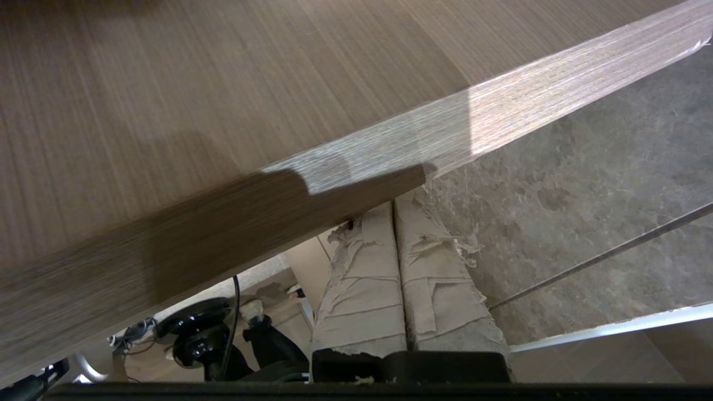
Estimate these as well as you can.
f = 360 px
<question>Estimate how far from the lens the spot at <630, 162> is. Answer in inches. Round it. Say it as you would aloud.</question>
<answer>Eleven inches</answer>
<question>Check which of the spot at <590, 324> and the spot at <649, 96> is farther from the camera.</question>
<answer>The spot at <590, 324></answer>
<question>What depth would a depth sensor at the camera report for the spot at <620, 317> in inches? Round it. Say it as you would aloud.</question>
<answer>Thirteen inches</answer>
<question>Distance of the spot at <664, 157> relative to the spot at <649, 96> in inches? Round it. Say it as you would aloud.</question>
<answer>Two inches</answer>
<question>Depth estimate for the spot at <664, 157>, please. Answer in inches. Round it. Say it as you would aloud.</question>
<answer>Ten inches</answer>
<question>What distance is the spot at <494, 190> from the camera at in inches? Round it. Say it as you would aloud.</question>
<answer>Seventeen inches</answer>
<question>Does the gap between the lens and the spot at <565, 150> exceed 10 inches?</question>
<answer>Yes</answer>
